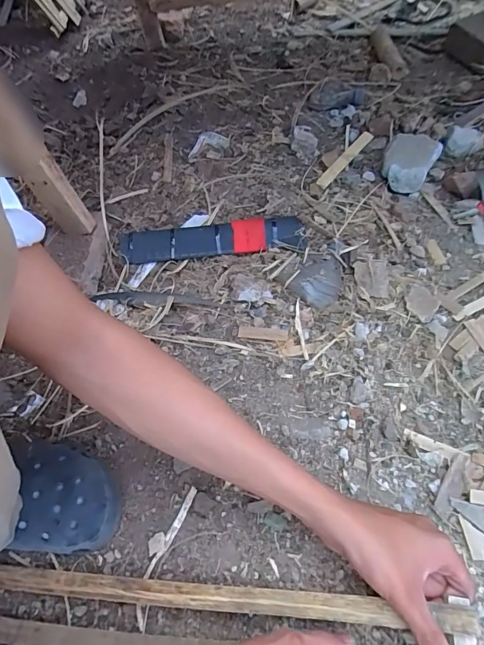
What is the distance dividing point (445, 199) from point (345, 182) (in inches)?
6.83

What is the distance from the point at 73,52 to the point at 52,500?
3.951 ft

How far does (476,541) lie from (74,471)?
16.91 inches

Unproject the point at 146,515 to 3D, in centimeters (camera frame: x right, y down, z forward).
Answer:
(-10.9, 21.8, 45.2)

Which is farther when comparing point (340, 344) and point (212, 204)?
point (212, 204)

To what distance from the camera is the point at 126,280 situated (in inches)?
25.12

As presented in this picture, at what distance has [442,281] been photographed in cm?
58.0

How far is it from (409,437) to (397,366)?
0.315 feet

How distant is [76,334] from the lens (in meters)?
0.315

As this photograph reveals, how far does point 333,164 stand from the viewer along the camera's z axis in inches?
29.84

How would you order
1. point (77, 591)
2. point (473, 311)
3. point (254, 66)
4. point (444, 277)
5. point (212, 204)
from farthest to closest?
1. point (254, 66)
2. point (212, 204)
3. point (444, 277)
4. point (473, 311)
5. point (77, 591)

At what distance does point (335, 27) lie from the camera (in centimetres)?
107.5

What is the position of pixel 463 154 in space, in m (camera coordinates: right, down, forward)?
(0.419, -0.318, 0.753)

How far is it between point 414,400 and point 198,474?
278 millimetres

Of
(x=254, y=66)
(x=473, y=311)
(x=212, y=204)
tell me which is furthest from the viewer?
(x=254, y=66)

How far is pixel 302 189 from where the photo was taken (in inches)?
29.28

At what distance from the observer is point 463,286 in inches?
22.22

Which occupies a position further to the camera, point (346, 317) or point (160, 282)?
point (160, 282)

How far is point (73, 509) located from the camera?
41.7 centimetres

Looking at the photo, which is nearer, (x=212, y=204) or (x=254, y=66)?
(x=212, y=204)

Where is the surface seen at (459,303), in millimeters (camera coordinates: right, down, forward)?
(298, -26, 546)

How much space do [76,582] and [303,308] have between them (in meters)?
0.420

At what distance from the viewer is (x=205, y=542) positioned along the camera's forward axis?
424mm
